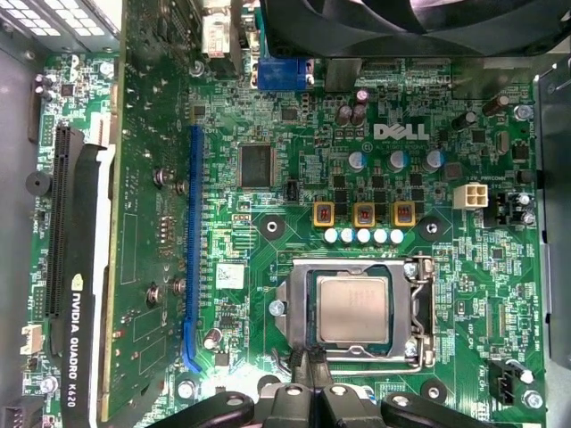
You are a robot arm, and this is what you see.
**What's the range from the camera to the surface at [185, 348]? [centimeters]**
15.2

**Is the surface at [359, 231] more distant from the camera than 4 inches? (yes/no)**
Yes

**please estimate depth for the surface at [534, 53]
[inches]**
4.5

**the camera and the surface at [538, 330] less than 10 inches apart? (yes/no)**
Yes

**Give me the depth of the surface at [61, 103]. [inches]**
7.0

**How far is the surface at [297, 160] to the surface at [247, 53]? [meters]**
0.059

